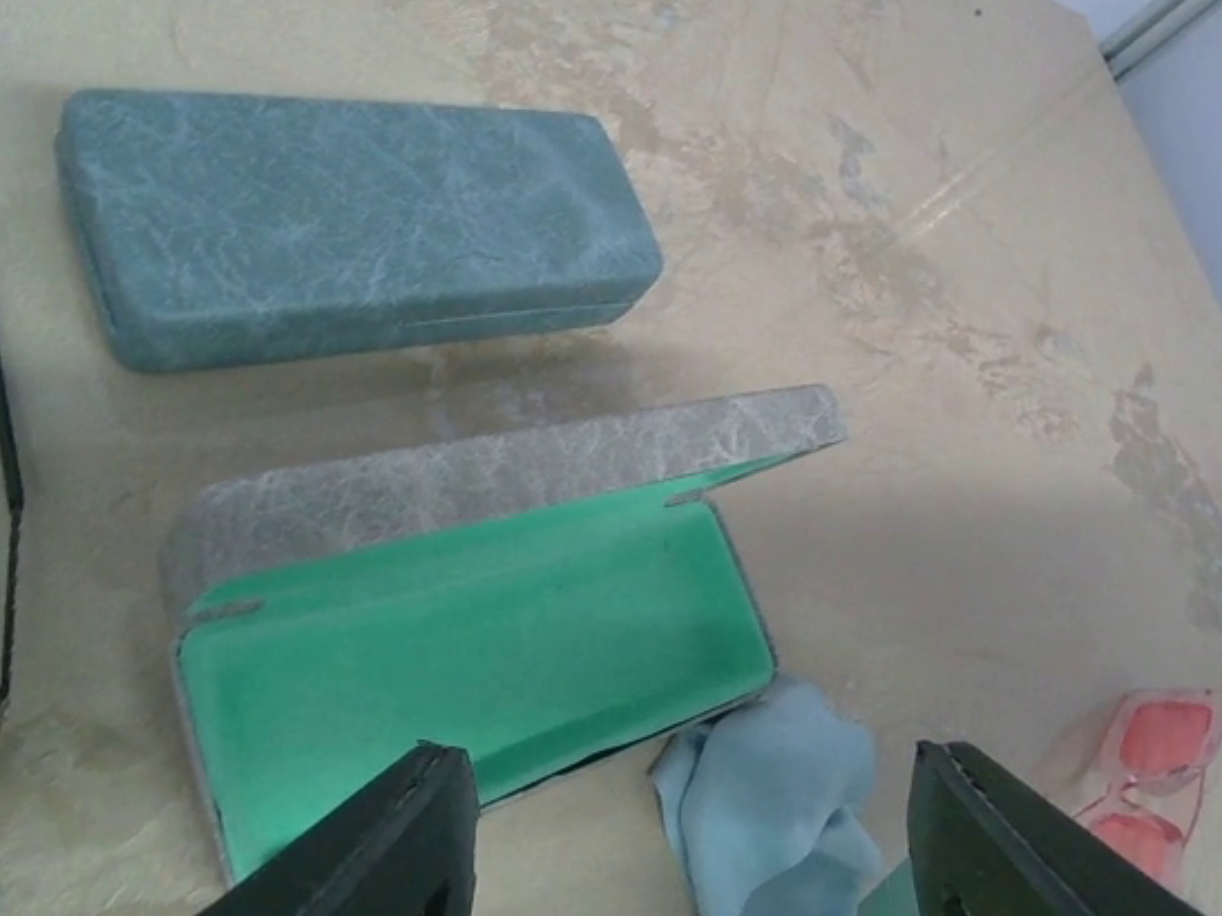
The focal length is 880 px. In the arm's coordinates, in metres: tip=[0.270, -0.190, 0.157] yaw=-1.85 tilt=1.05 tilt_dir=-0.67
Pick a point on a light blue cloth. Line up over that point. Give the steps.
Light blue cloth: pixel (760, 789)
Spot straight below the gripper: (355, 871)
Offset right in the image: about 0.106 m
Offset up in the image: about 0.024 m
Image right, in the arm's axes = (cos(yaw), sin(yaw)) = (cos(-1.85), sin(-1.85)) = (-0.276, -0.961)
Image up, in the arm's axes = (-sin(yaw), cos(yaw)) = (0.961, -0.276)
Move = offset right * image right + offset up * image up = 0.106 * (-0.276, -0.961) + 0.024 * (0.961, -0.276) = (-0.006, -0.108) m
Target = tip + move = (0.270, -0.190) + (-0.006, -0.108) = (0.264, -0.298) m
Distance to move = sqrt((-0.006)^2 + (-0.108)^2) = 0.108 m
Lined up before the move (within 0.02 m)? 0.108 >= 0.02, so no
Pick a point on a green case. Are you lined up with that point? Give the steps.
Green case: pixel (528, 599)
Spot straight below the gripper: (355, 871)
Offset right in the image: about 0.037 m
Offset up in the image: about 0.074 m
Image right, in the arm's axes = (cos(yaw), sin(yaw)) = (cos(-1.85), sin(-1.85)) = (-0.276, -0.961)
Image up, in the arm's axes = (-sin(yaw), cos(yaw)) = (0.961, -0.276)
Move = offset right * image right + offset up * image up = 0.037 * (-0.276, -0.961) + 0.074 * (0.961, -0.276) = (0.061, -0.056) m
Target = tip + move = (0.270, -0.190) + (0.061, -0.056) = (0.331, -0.246) m
Distance to move = sqrt(0.061^2 + (-0.056)^2) = 0.083 m
Lined up (within 0.02 m)? 0.083 >= 0.02, so no
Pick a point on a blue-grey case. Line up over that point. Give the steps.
Blue-grey case: pixel (255, 231)
Spot straight below the gripper: (355, 871)
Offset right in the image: about -0.058 m
Offset up in the image: about 0.141 m
Image right, in the arm's axes = (cos(yaw), sin(yaw)) = (cos(-1.85), sin(-1.85)) = (-0.276, -0.961)
Image up, in the arm's axes = (-sin(yaw), cos(yaw)) = (0.961, -0.276)
Move = offset right * image right + offset up * image up = -0.058 * (-0.276, -0.961) + 0.141 * (0.961, -0.276) = (0.152, 0.017) m
Target = tip + move = (0.270, -0.190) + (0.152, 0.017) = (0.422, -0.173) m
Distance to move = sqrt(0.152^2 + 0.017^2) = 0.153 m
Lined up before the move (within 0.02 m)? 0.153 >= 0.02, so no
